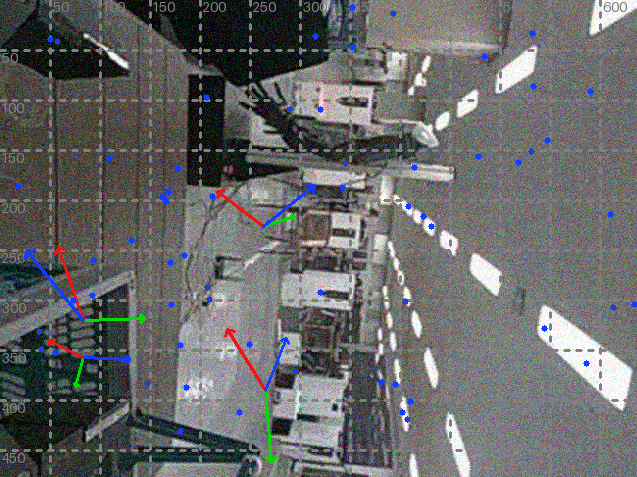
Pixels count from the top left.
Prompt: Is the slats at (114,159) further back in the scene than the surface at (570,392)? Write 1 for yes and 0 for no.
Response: 0

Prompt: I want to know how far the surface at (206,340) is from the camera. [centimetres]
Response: 320 cm.

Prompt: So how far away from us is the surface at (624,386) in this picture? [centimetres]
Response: About 241 cm from the camera.

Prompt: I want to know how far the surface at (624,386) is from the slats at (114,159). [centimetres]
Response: Straight line: 291 cm.

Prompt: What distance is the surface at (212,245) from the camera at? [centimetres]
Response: The surface at (212,245) sits about 320 cm away.

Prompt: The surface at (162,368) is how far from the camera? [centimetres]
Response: Close to 80 cm.

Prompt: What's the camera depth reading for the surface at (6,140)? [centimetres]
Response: Somewhere near 42 cm.

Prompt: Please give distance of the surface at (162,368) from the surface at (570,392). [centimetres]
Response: Estimated: 308 cm.

